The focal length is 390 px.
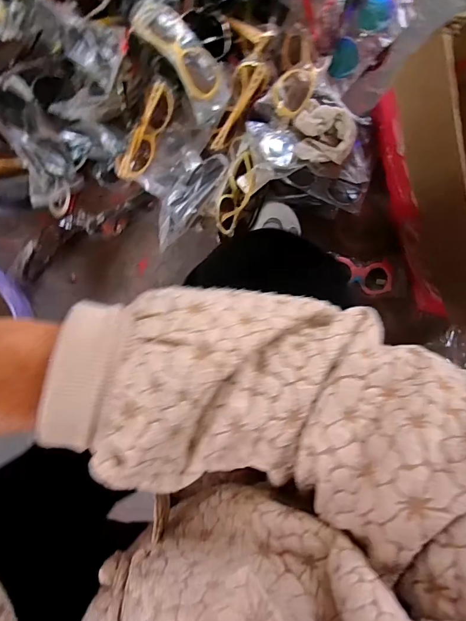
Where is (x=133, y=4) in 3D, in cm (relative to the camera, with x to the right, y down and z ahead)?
(-14.1, -44.1, 54.9)

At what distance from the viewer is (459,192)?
0.424 meters

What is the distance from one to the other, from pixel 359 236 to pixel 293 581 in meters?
0.606

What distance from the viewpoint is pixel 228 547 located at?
0.224 meters

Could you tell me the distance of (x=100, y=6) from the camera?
1.815 ft

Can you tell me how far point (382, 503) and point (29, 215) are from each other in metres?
0.715

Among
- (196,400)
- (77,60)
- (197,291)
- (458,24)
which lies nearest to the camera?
(196,400)

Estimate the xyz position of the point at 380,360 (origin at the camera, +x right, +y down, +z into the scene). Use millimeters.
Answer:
(73, 24, 189)

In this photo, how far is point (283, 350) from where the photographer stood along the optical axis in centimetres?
19.8

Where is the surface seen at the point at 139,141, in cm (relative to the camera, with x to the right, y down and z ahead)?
(-14.0, -25.8, 59.0)

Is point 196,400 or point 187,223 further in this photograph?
point 187,223

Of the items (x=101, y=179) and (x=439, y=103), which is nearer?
(x=439, y=103)

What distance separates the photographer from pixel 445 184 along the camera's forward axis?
17.51 inches

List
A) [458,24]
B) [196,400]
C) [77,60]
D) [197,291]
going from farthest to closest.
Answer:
1. [77,60]
2. [458,24]
3. [197,291]
4. [196,400]

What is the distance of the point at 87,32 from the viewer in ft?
1.803

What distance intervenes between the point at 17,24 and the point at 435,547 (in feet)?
2.745

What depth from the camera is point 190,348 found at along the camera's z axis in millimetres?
179

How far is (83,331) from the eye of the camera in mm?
191

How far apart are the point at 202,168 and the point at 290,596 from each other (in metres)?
0.571

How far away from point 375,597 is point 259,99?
60.8 cm

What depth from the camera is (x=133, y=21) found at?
53.2cm

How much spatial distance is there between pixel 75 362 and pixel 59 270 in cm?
55.7

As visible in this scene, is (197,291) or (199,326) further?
(197,291)
